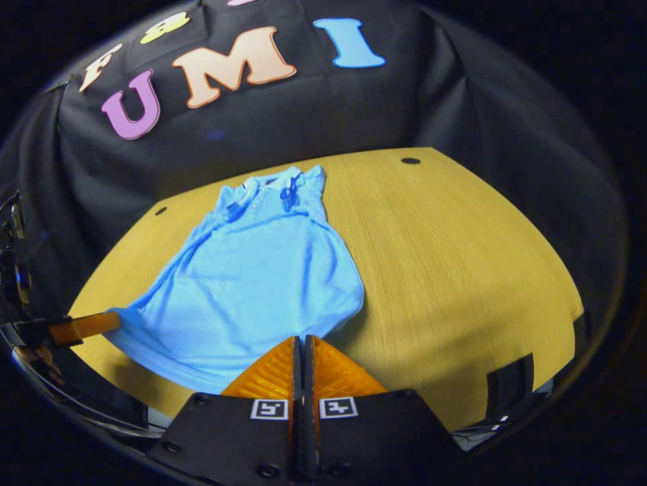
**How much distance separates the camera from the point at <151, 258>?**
37.3 centimeters

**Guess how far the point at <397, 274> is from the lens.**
25.6 centimeters

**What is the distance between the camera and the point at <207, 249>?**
35.5 centimeters

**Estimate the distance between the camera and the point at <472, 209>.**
32.6 centimeters

